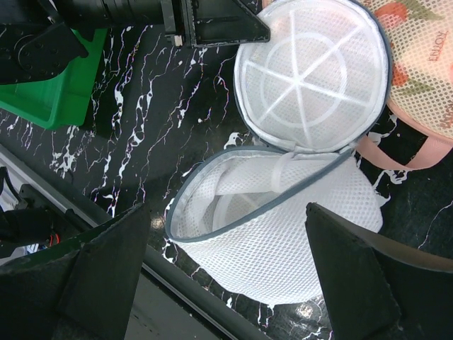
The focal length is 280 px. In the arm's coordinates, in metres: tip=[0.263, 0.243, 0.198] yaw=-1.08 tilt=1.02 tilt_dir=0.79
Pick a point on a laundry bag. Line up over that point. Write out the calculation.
Laundry bag: pixel (312, 88)
Where the gripper would land: (268, 204)
Gap right in the image ≈ 0.027 m
Gap up in the image ≈ 0.109 m
Image right, in the arm's axes = (cos(yaw), sin(yaw)) = (cos(-1.08), sin(-1.08)) = (0.471, -0.882)
Image up, in the arm's axes = (-sin(yaw), cos(yaw)) = (0.882, 0.471)
Move = gap right * image right + gap up * image up = 0.027 * (0.471, -0.882) + 0.109 * (0.882, 0.471) = (0.109, 0.028) m
Target = tip + move = (0.263, 0.243) + (0.109, 0.028) = (0.372, 0.271) m
Length of the move = sqrt(0.109^2 + 0.028^2) = 0.113 m
Already lined up (within 0.02 m)? 0.113 >= 0.02, so no
